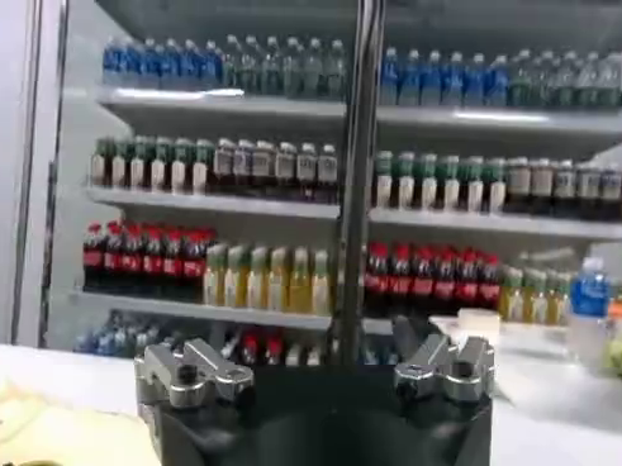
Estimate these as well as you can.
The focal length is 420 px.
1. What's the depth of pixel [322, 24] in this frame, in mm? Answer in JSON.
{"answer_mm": 1424}
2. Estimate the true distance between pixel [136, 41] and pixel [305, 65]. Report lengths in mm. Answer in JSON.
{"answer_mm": 690}
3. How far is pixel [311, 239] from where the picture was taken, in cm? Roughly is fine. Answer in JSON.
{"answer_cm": 170}
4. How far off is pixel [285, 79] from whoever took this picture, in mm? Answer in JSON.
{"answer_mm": 1431}
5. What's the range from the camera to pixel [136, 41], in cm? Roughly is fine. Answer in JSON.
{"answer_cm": 159}
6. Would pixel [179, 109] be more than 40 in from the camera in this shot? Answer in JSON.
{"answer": true}
